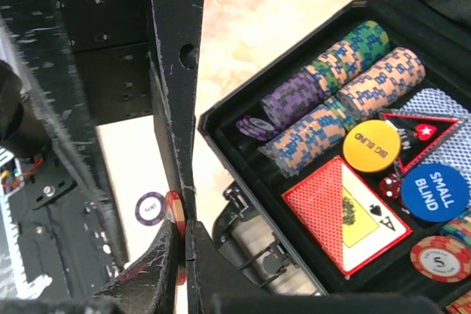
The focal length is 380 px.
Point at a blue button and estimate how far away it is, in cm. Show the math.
Location: (435, 189)
Edges: (435, 163), (435, 221)
Size in the image = 221 - 163 = 58 px
Real size ≈ 4.8 cm
Depth = focal length * real size / size in the image = 380 * 4.8 / 58 = 31.4 cm
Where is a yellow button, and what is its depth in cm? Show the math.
Location: (373, 138)
Edges: (371, 120), (371, 172)
Size in the image = 172 - 120 = 52 px
Real size ≈ 4.8 cm
Depth = focal length * real size / size in the image = 380 * 4.8 / 52 = 35.1 cm
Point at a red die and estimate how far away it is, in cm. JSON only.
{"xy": [388, 186], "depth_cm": 32.3}
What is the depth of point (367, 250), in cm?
30.8
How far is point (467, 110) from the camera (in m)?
0.319
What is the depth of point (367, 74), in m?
0.349
